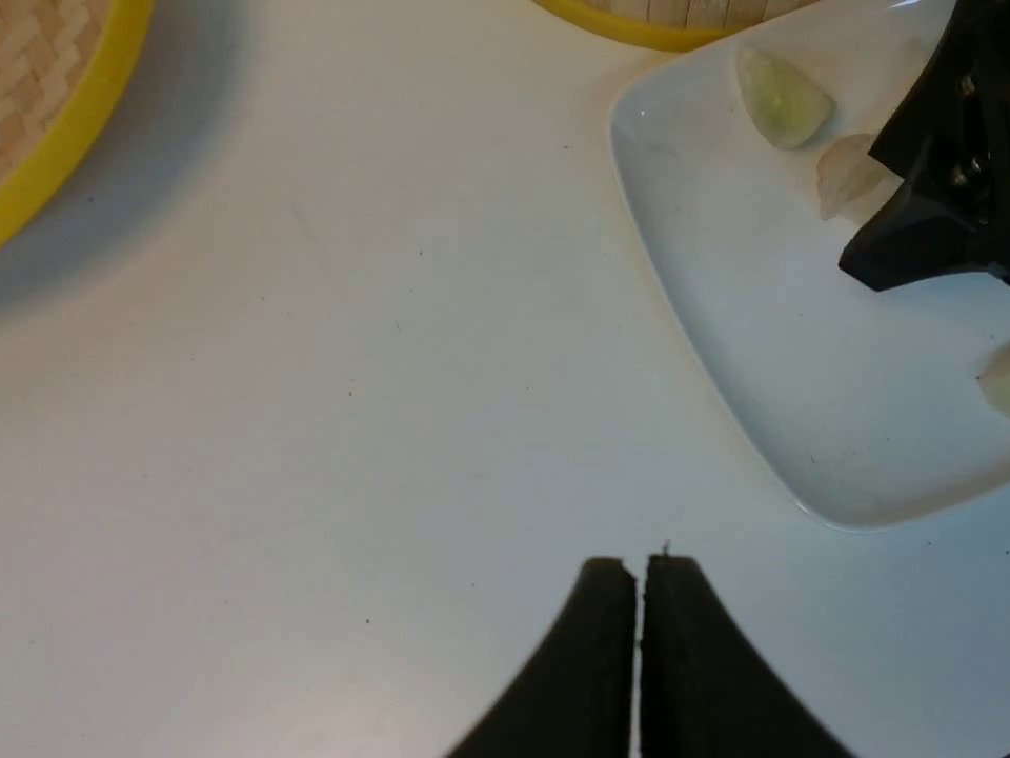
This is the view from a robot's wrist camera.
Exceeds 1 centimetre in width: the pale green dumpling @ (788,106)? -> yep
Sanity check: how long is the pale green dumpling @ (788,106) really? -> 5.0 centimetres
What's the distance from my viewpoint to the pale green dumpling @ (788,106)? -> 43.6 centimetres
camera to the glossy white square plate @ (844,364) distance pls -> 41.8 centimetres
